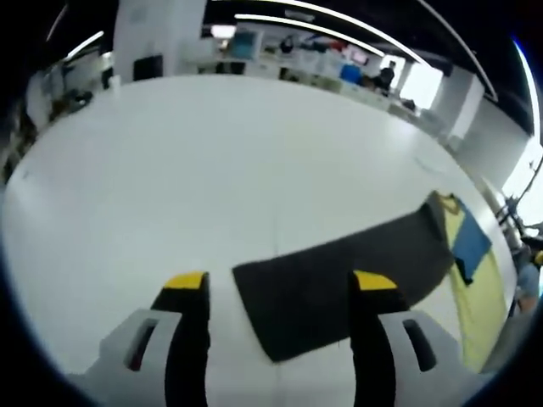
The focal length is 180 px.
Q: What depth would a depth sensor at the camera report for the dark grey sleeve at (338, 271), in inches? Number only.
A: 6
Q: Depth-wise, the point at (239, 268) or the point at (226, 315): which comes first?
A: point at (226, 315)
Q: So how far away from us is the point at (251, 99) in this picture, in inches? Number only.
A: 17
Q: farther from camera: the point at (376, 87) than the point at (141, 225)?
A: yes
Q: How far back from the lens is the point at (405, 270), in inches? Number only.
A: 6
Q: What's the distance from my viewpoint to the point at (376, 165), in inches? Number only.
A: 12
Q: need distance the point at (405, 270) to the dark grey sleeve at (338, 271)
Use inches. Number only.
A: 4
